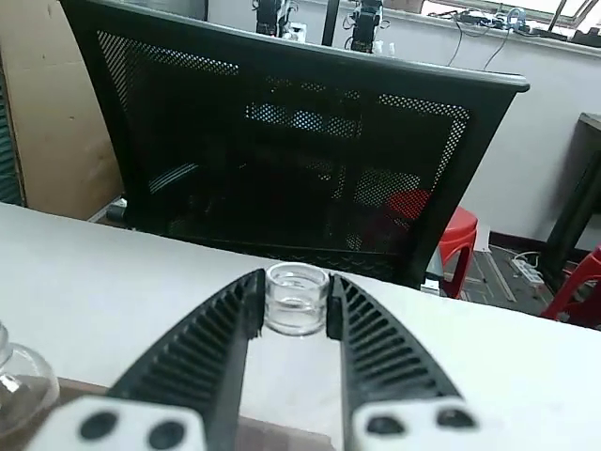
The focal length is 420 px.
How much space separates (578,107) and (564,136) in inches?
5.09

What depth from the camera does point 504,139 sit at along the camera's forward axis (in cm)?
190.9

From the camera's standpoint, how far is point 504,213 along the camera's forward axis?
81.26 inches

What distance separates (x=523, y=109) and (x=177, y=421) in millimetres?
2084

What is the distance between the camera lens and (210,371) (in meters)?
0.091

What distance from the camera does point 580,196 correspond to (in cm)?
186.9

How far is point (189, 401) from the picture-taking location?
0.273 ft

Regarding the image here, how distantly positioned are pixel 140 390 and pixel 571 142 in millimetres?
2184

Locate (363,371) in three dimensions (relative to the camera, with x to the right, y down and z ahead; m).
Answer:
(0.012, 0.031, 0.091)

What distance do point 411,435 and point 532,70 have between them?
205.4 cm

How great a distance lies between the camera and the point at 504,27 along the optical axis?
1727 mm

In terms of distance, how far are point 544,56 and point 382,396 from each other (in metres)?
2.051

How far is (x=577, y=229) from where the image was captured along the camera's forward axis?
1892mm

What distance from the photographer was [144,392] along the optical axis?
0.269 feet

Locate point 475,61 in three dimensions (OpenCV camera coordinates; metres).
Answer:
(0.710, -0.699, 1.809)

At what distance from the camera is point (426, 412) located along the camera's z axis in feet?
0.241

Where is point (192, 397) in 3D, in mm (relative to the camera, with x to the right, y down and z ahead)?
(-23, 34, 84)
